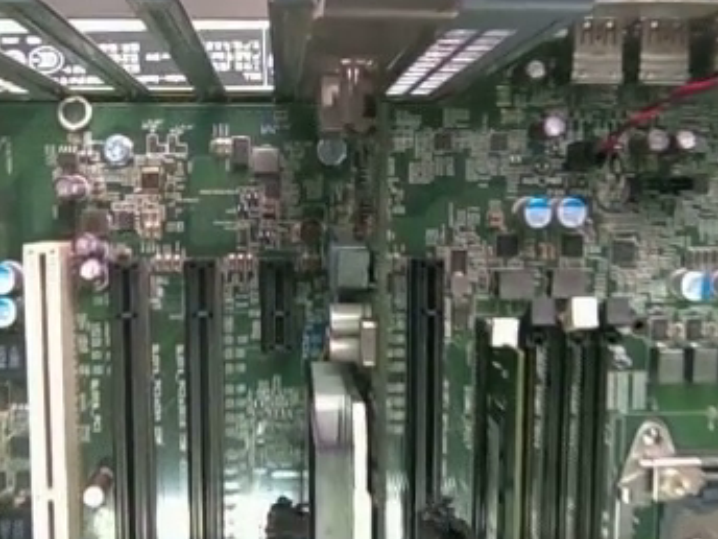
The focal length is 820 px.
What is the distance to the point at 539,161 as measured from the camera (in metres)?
0.232

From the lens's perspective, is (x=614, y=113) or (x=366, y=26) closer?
(x=366, y=26)

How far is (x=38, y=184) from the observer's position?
0.725 feet

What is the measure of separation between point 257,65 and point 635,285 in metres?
0.128

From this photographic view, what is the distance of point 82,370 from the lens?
0.738 ft

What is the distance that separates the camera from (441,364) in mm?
228

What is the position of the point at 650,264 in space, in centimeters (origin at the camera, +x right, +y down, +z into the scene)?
(8.3, -0.1, 23.8)

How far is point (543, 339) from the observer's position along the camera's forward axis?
225 mm

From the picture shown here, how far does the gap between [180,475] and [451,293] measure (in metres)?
0.092

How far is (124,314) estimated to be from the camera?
21.8 cm

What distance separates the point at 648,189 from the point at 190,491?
0.502 ft

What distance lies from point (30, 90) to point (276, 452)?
0.384 ft

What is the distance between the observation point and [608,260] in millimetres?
237

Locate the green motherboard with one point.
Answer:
[220,226]

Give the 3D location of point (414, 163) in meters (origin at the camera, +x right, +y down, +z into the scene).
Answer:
(0.015, -0.029, 0.230)

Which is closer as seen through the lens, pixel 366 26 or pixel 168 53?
pixel 366 26

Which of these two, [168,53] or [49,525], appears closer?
[168,53]

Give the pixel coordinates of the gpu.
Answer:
(339,479)

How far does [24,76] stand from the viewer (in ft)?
0.600
